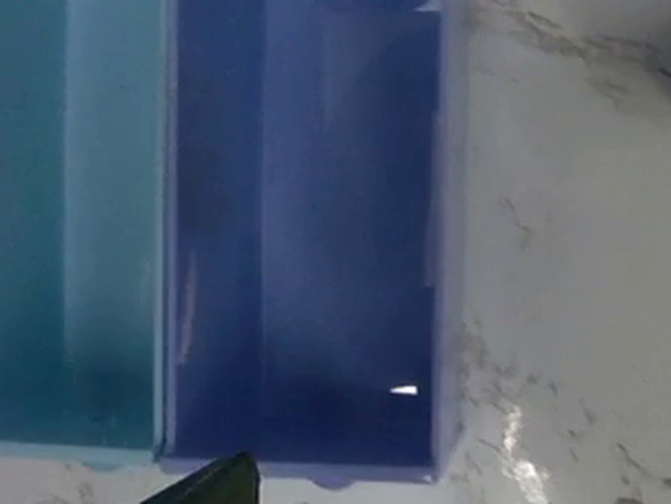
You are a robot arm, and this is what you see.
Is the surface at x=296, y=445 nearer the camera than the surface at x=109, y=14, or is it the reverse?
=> surface at x=296, y=445
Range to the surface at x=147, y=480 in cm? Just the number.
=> 32.4
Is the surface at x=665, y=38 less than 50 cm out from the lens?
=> yes
